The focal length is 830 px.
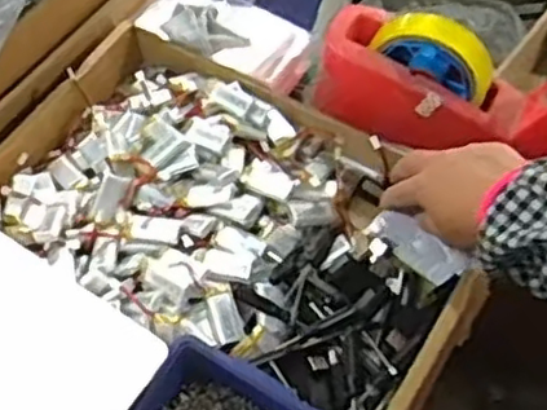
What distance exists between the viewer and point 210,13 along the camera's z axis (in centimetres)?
74.1

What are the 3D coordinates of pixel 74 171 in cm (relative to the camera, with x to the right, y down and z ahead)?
(-16.4, -2.7, 67.5)

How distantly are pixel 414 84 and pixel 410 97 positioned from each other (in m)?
0.011

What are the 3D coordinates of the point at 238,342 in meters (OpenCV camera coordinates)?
(-0.025, 0.097, 0.602)

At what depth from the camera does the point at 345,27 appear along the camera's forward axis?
670 millimetres

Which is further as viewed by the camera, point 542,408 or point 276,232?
point 542,408

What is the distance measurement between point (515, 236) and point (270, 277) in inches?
7.49

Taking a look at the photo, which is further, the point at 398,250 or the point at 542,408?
the point at 542,408

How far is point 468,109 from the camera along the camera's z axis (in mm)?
657

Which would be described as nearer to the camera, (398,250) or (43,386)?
(43,386)

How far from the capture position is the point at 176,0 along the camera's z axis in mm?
780

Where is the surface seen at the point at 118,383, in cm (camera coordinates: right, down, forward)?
(-9.0, 10.3, 48.6)

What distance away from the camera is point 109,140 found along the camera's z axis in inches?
26.41

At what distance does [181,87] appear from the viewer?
70.2 cm

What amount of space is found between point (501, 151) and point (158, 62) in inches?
12.67

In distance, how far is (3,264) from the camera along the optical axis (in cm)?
52.2

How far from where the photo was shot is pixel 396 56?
66.7 cm

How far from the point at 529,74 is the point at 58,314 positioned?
66.9 centimetres

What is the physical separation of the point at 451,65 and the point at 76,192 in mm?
312

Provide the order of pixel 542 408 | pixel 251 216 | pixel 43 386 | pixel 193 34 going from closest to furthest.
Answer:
1. pixel 43 386
2. pixel 251 216
3. pixel 193 34
4. pixel 542 408

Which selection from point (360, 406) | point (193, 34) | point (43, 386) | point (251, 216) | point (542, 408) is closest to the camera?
point (43, 386)

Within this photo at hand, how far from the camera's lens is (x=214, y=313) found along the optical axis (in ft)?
2.001

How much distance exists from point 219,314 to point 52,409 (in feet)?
0.539
